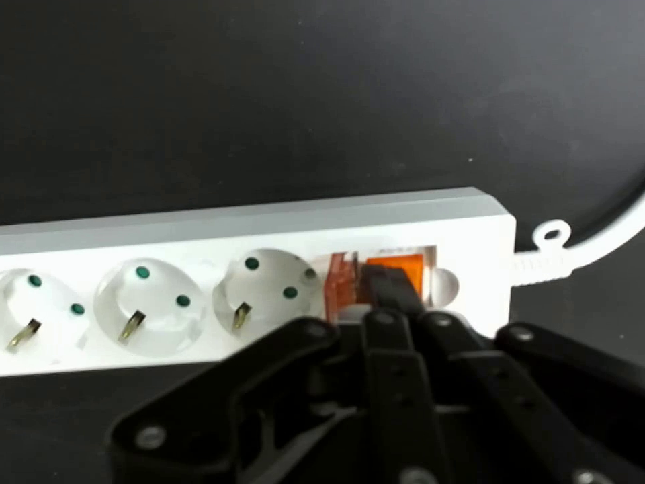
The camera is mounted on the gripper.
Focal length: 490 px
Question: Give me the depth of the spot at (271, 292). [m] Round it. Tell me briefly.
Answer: From the lens, the spot at (271, 292) is about 0.19 m away.

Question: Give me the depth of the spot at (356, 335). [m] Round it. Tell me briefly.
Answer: From the lens, the spot at (356, 335) is about 0.13 m away.

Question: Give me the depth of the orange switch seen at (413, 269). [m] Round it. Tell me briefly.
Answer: From the lens, the orange switch seen at (413, 269) is about 0.17 m away.

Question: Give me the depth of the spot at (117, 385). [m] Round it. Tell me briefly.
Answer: From the lens, the spot at (117, 385) is about 0.23 m away.

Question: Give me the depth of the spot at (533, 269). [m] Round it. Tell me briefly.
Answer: From the lens, the spot at (533, 269) is about 0.20 m away.

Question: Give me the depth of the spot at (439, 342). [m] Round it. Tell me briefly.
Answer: From the lens, the spot at (439, 342) is about 0.12 m away.

